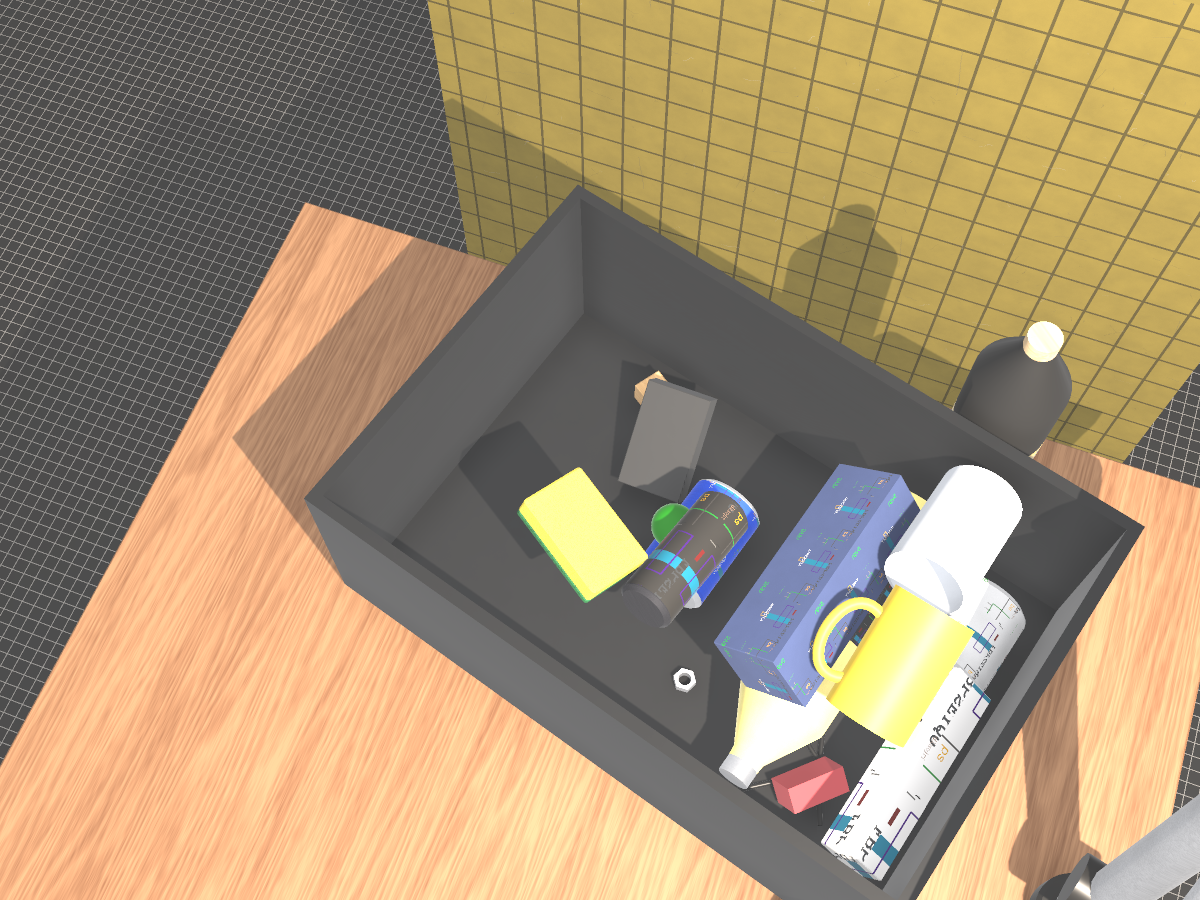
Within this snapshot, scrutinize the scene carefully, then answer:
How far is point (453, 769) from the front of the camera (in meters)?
1.404

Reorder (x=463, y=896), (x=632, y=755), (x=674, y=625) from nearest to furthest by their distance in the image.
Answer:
(x=632, y=755), (x=463, y=896), (x=674, y=625)

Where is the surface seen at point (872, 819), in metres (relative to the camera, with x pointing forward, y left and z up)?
(1.251, -0.229, -0.311)

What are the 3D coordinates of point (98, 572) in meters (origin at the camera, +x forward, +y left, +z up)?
(2.471, 0.834, -0.204)

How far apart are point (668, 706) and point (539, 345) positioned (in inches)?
15.56

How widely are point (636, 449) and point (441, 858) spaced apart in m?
0.436

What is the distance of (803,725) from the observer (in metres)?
1.312

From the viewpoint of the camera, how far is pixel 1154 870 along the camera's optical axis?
111.2 cm

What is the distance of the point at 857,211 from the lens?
6.329 feet

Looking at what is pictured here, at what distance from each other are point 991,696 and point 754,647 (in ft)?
1.015

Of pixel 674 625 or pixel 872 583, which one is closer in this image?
pixel 872 583

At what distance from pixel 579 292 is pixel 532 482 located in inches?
8.14

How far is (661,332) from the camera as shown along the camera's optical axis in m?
1.526

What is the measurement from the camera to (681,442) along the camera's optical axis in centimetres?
147.4

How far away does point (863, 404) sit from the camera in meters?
1.381

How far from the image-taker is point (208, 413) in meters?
1.562

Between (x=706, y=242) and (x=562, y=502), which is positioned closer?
(x=562, y=502)
